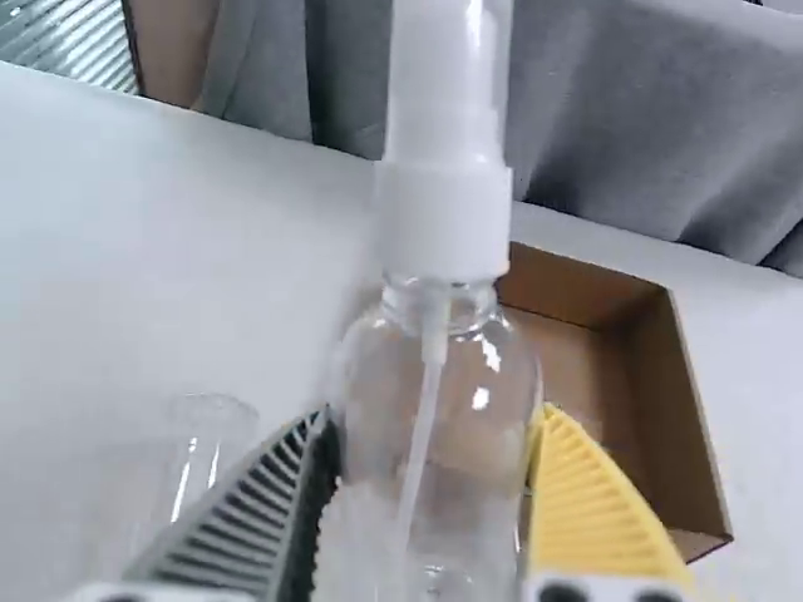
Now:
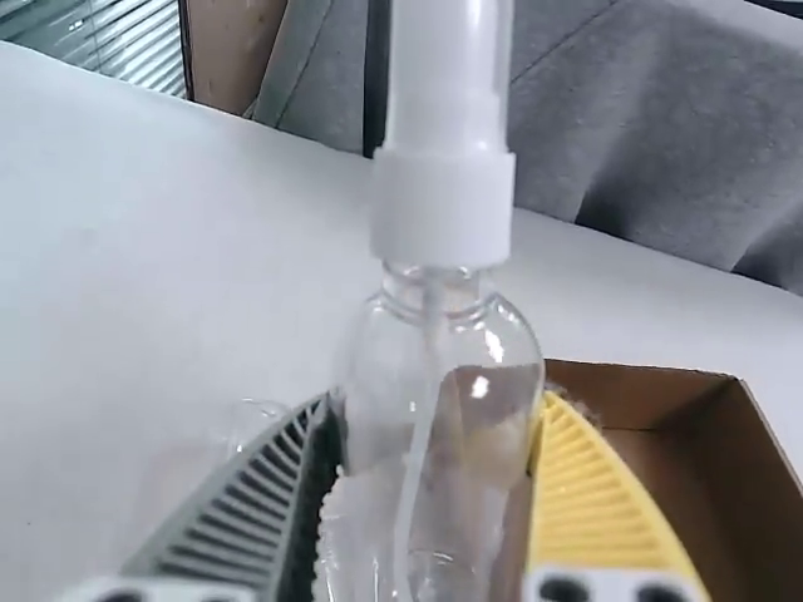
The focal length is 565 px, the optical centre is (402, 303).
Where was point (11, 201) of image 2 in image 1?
out of view
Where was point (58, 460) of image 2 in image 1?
[12, 464]
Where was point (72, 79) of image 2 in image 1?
[10, 77]
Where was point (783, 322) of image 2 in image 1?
[723, 288]
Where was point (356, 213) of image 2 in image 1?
[305, 202]
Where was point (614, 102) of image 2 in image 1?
[553, 80]
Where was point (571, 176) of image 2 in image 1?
[518, 154]
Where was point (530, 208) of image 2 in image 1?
hidden
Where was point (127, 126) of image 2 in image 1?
[67, 122]
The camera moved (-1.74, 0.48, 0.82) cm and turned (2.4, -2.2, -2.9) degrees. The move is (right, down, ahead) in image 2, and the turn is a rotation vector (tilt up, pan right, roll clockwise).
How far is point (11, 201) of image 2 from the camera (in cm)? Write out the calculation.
Same point in image 1: out of view, so can't triangulate
Estimated depth ≈ 33.5 cm
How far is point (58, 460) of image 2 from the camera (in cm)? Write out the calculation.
Same point in image 1: (12, 464)
Lens distortion: small
Corrected for the turn = (12, 464) rotated by (-2.4, 2.2, 2.9) degrees = (31, 466)
Disparity in x = 31 - 58 = -27 px
Pixels from centre = 31 - 402 = -371 px
Depth = (focal length * move right - pixels from centre * move ahead) / disparity = (565 * (-1.74) - (-371) * 0.82) / (-27) = (-983.1 - (-304.22)) / (-27) = -678.88 / (-27) = 25.1 cm
